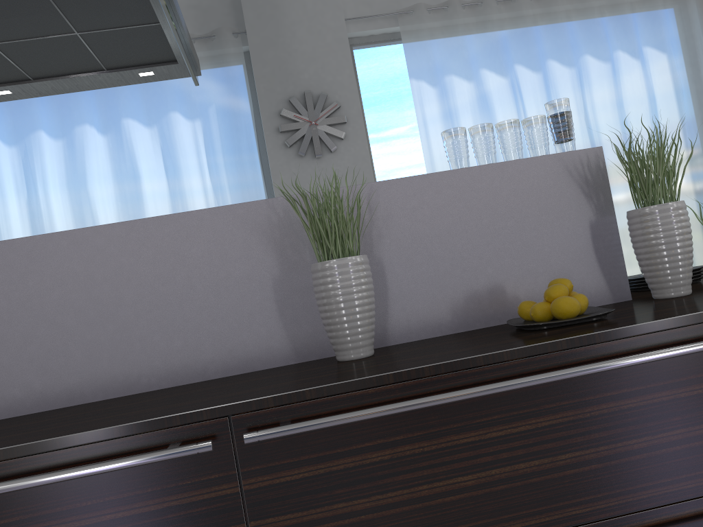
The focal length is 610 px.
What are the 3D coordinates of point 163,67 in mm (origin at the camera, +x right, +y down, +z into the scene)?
(-757, -790, 2453)

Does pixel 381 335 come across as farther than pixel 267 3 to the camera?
No

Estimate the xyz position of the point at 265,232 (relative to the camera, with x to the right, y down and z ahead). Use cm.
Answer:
(-23, -8, 163)

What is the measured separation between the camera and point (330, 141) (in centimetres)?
452

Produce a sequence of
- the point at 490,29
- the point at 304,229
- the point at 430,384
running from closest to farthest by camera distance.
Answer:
the point at 430,384, the point at 304,229, the point at 490,29

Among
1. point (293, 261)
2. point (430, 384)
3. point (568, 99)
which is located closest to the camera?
point (430, 384)

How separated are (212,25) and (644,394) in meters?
4.37

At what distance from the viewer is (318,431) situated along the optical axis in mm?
1144

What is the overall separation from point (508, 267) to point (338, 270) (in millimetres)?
529

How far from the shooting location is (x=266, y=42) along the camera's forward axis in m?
4.57

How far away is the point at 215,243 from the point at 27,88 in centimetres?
139

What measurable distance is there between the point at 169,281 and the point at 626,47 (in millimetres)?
4689

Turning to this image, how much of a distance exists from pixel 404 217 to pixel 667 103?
4269 mm

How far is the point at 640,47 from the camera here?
16.3 ft

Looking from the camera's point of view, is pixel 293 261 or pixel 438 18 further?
pixel 438 18

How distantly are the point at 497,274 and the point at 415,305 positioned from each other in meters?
0.25

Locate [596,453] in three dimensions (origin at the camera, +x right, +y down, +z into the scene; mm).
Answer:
(483, 374, 1201)

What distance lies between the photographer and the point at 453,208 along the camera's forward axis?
168 cm

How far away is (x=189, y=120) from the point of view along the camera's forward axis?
452 centimetres

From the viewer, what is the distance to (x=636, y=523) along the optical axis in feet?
3.94

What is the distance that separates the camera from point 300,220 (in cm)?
164

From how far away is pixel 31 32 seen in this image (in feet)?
6.60

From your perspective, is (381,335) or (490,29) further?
(490,29)
